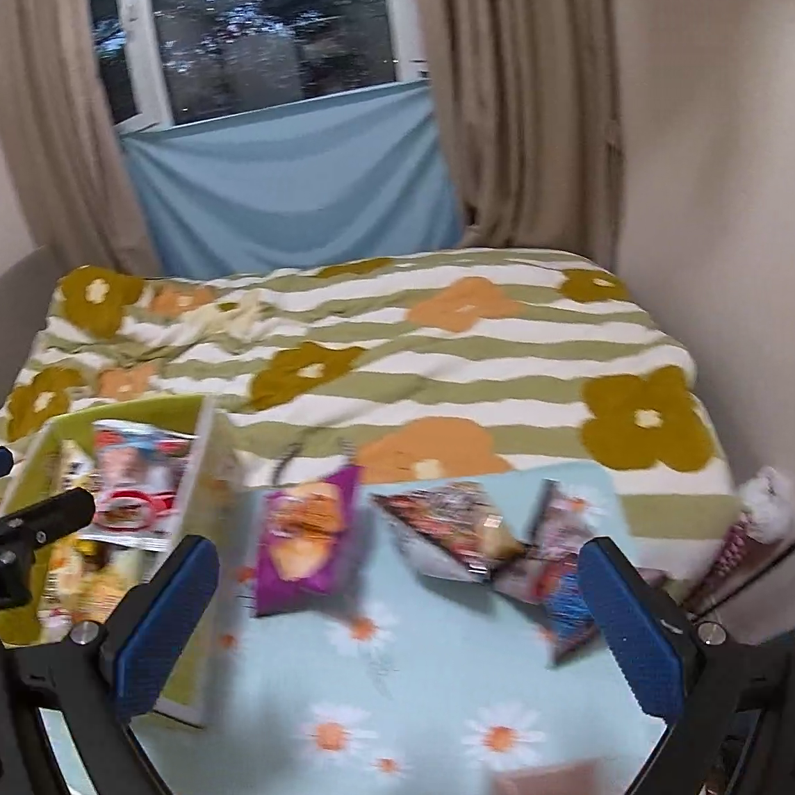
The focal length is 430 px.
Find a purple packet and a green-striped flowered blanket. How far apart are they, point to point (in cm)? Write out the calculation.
Purple packet: pixel (307, 521), depth ~ 34.1 cm
Green-striped flowered blanket: pixel (454, 361), depth ~ 88.4 cm
Gap across the image ~ 28.5 cm
Depth gap = 88.4 - 34.1 = 54.3 cm
Total distance = sqrt(gap across the image**2 + depth gap**2) = sqrt(28.5**2 + 54.3**2) = 61.3 cm
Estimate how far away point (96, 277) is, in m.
1.014
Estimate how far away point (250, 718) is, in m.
0.280
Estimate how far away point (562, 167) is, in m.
1.136
